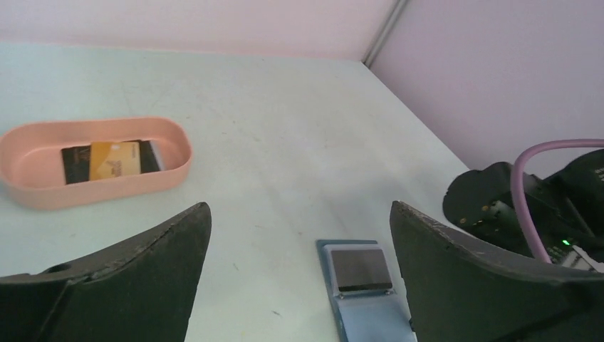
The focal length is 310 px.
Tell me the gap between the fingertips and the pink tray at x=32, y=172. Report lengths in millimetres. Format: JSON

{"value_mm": 357}

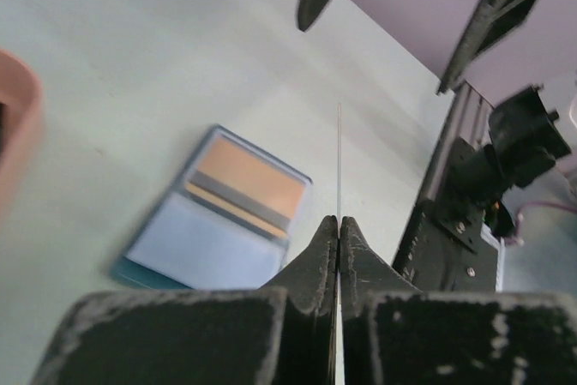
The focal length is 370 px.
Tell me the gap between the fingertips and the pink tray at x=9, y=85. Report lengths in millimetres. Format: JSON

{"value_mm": 242}

